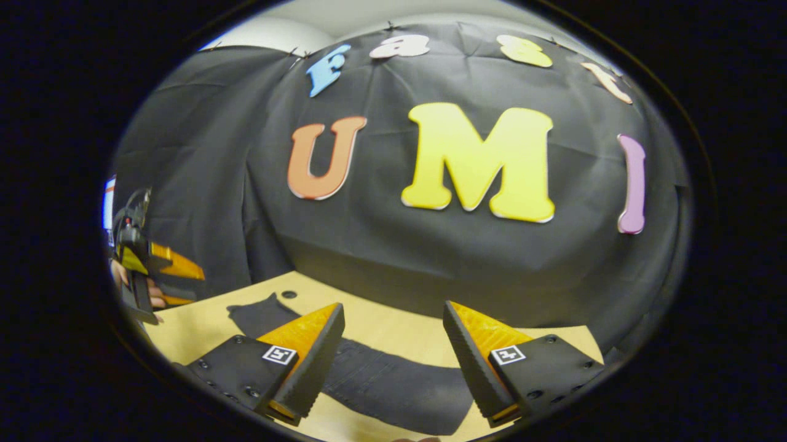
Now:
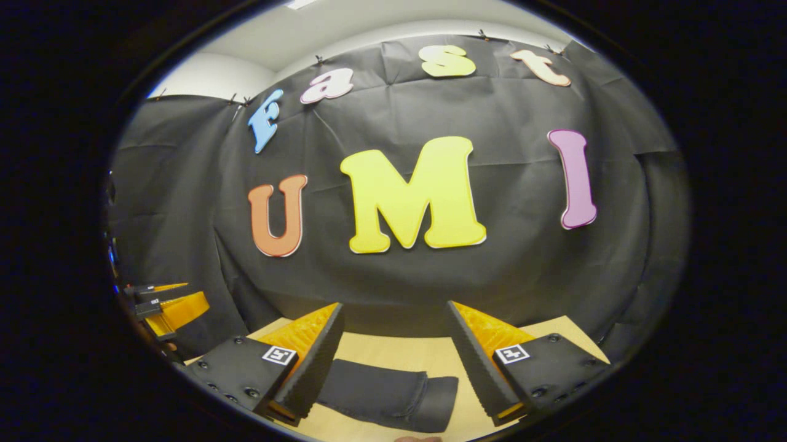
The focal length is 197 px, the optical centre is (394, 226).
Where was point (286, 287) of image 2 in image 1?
[311, 236]
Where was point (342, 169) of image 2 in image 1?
[410, 116]
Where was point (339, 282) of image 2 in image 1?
[377, 236]
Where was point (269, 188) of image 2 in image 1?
[320, 127]
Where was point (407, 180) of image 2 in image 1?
[483, 138]
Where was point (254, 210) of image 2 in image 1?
[297, 148]
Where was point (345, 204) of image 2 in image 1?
[406, 151]
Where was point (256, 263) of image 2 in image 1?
[283, 204]
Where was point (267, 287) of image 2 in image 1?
[288, 234]
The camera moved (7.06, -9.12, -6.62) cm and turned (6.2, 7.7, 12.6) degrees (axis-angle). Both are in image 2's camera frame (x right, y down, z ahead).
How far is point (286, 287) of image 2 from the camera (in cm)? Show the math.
In image 1: (311, 236)
Lens distortion: too large to triangulate
Depth by eye ~ 63.1 cm
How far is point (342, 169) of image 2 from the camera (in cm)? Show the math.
In image 1: (410, 116)
Lens distortion: too large to triangulate
Depth by eye ~ 56.2 cm
